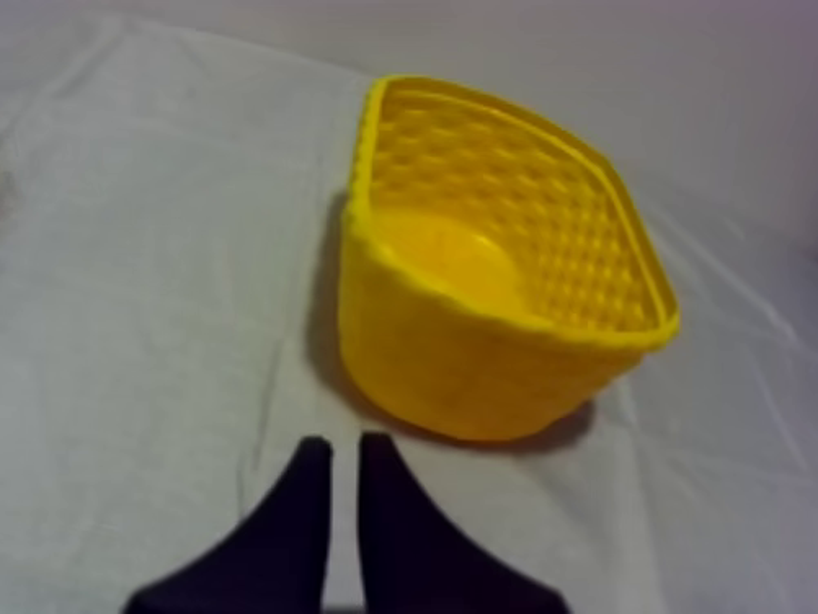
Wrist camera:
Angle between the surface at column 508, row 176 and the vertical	9°
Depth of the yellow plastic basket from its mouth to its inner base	10.5 cm
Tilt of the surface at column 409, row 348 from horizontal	80°
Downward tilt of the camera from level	42°
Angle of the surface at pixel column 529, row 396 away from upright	8°
